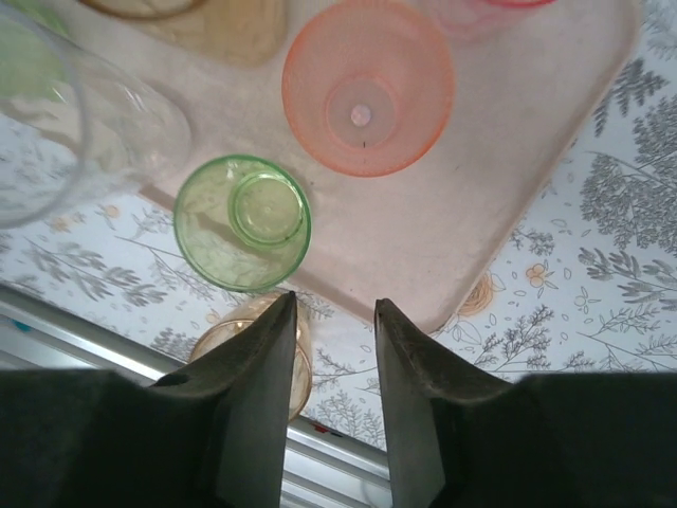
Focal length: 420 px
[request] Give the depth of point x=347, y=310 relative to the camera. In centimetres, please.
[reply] 31.1
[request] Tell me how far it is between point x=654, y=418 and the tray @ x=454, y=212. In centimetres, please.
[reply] 26.8
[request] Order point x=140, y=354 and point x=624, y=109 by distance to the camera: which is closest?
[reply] point x=624, y=109
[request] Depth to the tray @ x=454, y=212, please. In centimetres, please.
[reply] 29.3
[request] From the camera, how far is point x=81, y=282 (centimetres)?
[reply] 31.5
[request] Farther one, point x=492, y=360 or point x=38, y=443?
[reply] point x=492, y=360
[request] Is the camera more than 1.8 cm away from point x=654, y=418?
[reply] yep
